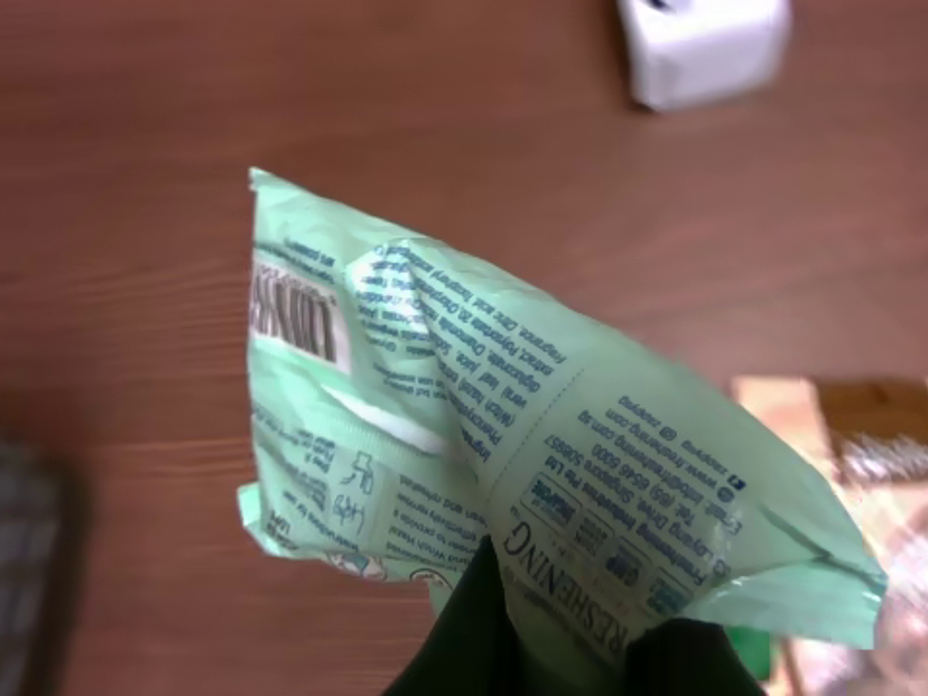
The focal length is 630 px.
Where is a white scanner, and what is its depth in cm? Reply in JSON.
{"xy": [704, 45], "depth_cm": 36.9}
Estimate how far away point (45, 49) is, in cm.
48.6
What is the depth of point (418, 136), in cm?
43.6
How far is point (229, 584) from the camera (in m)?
0.375
